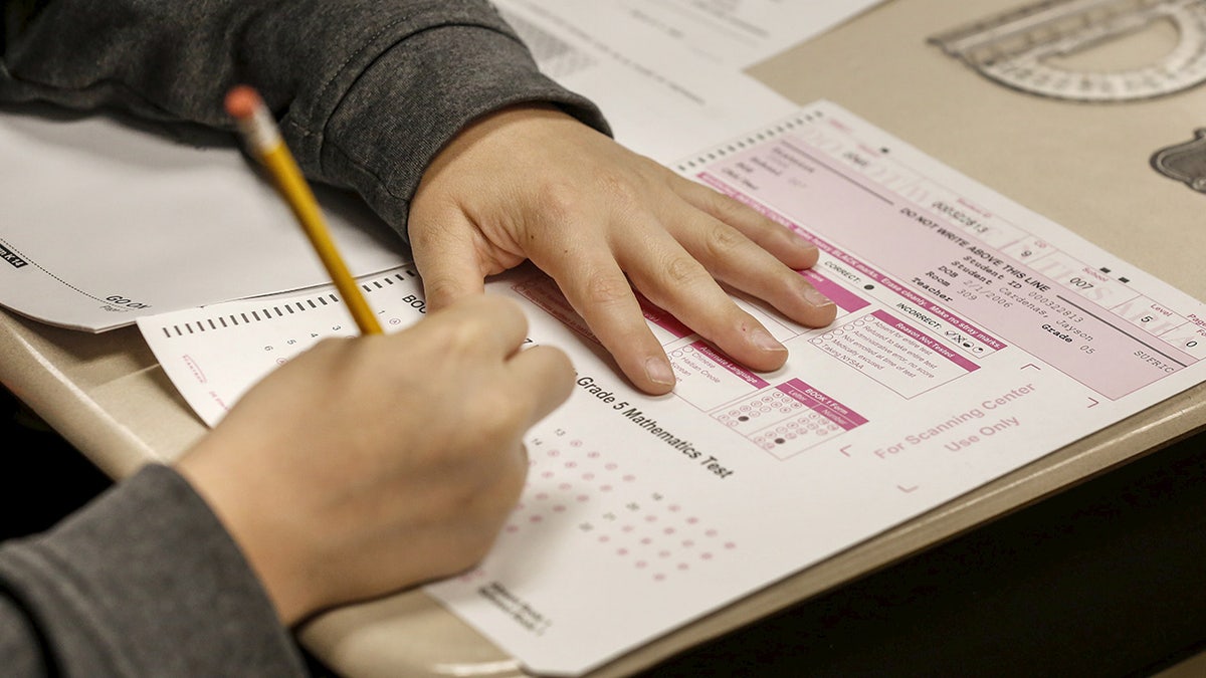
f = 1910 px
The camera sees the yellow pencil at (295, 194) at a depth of 65 centimeters.
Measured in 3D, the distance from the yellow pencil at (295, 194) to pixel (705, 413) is 21 centimeters.
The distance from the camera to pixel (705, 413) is 78 centimeters.
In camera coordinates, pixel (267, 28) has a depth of 93 centimeters.
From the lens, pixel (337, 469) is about 69 centimeters away.
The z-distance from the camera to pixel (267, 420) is 69 centimeters.
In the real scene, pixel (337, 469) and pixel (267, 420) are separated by 3 centimeters, point to point.
